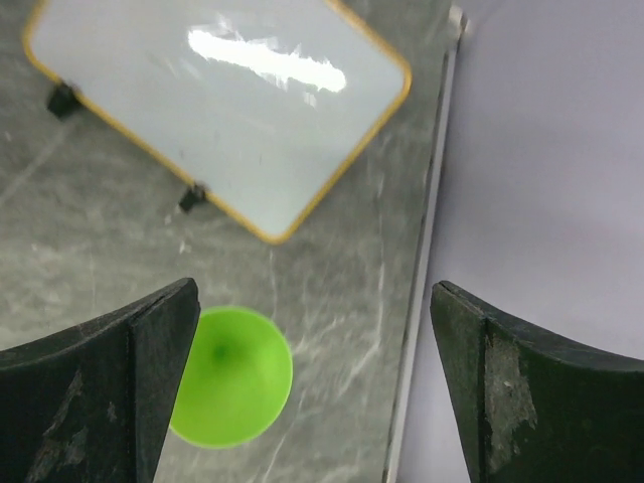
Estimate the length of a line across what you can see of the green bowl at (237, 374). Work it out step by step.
True size ~ 8.3 cm
Edge pixels: (217, 447), (257, 313)
Size in the image = sqrt((257 - 217)**2 + (447 - 313)**2) = 140 px
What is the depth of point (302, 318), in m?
0.427
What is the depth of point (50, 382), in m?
0.066
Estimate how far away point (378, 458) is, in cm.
43.2
